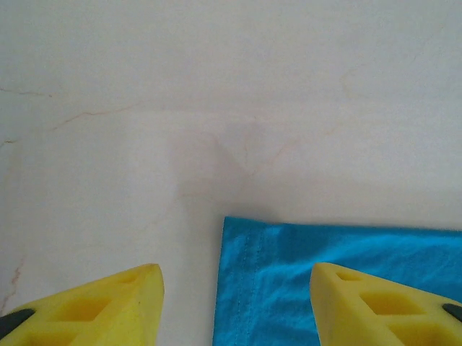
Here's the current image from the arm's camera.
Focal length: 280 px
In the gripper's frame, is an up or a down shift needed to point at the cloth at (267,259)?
Down
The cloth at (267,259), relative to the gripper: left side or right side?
Right
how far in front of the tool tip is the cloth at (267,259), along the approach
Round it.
0.04 metres
